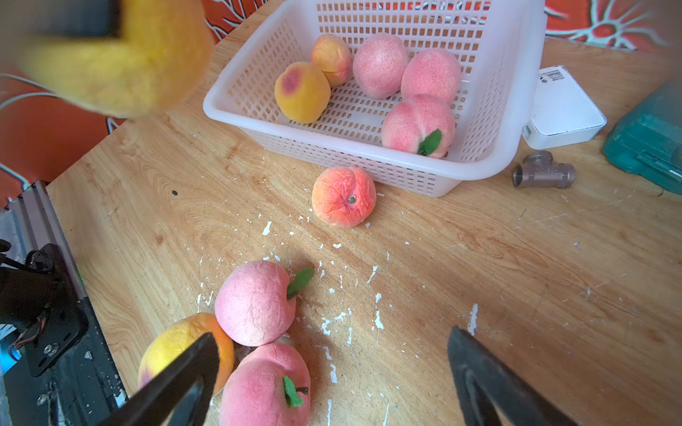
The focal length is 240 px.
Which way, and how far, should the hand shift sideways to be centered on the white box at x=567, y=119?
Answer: 0.268 m right
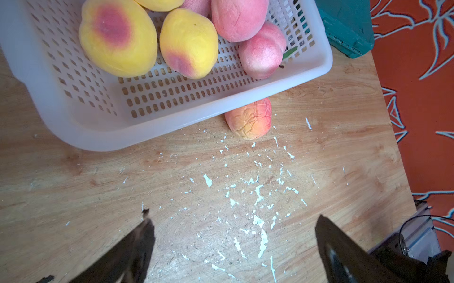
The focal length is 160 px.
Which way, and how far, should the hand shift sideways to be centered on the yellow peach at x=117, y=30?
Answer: 0.112 m left
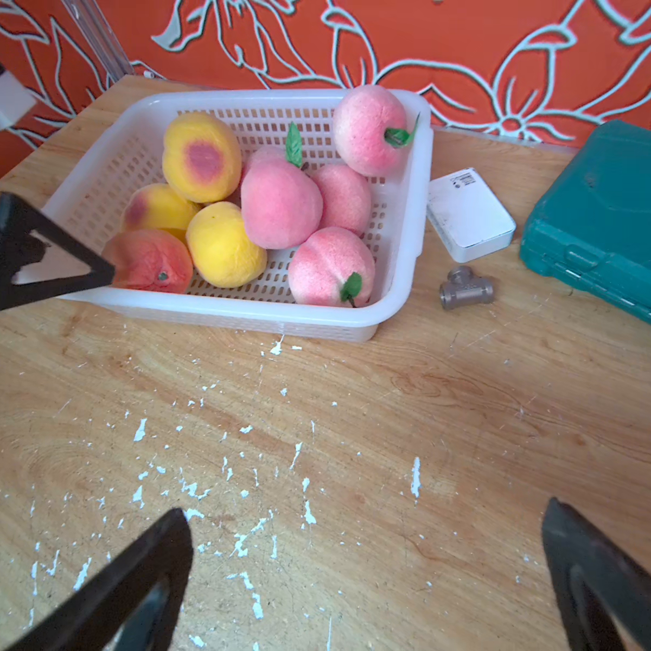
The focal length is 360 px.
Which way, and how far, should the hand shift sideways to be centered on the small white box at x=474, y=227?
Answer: 0.110 m right
